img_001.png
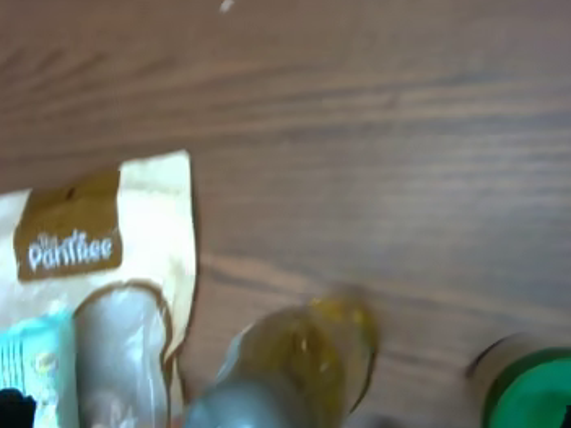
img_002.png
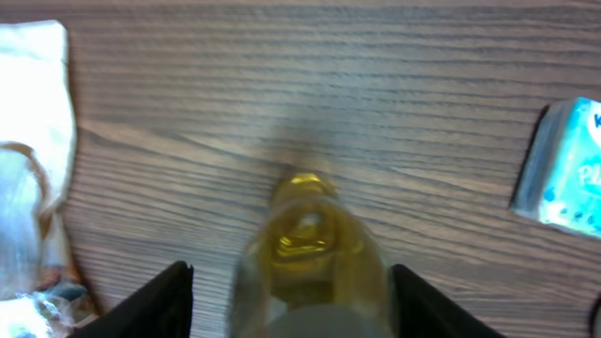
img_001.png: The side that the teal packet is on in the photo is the left.
